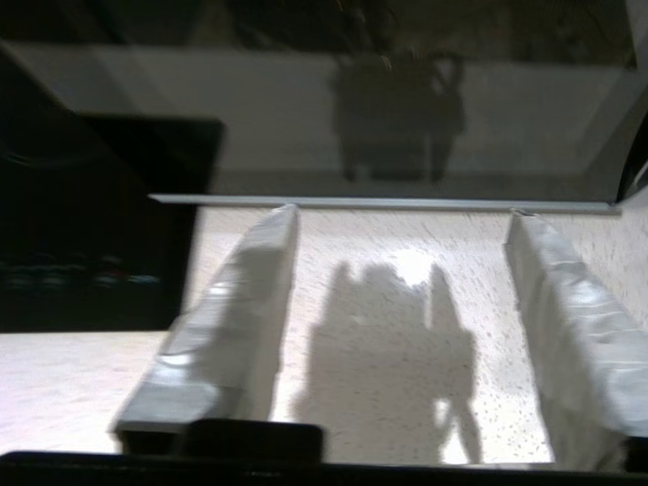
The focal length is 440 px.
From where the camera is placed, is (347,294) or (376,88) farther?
(347,294)

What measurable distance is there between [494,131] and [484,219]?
0.105 meters

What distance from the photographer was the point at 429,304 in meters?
0.337

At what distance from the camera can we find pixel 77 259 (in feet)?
1.277

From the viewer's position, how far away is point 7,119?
0.479m

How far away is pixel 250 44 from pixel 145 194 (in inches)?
8.71

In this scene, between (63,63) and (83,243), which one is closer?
(63,63)

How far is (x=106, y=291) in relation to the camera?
37.2cm

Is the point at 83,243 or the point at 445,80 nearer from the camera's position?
the point at 445,80

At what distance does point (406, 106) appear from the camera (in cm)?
25.9

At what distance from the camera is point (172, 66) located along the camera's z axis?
250 mm

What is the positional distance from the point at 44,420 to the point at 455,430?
303 mm

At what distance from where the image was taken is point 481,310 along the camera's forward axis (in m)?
0.329

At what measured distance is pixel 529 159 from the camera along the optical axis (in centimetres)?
29.2

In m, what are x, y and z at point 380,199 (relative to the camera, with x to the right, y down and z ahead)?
(0.048, -0.036, 0.361)

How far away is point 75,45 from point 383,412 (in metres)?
0.295

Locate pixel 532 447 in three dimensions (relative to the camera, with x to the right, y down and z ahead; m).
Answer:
(0.145, 0.142, 0.287)

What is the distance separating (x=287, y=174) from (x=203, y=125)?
2.89 inches

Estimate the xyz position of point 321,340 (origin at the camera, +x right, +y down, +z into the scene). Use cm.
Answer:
(-0.1, 7.5, 33.7)

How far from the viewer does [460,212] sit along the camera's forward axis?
0.364 meters

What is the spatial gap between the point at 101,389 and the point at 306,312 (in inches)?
6.46
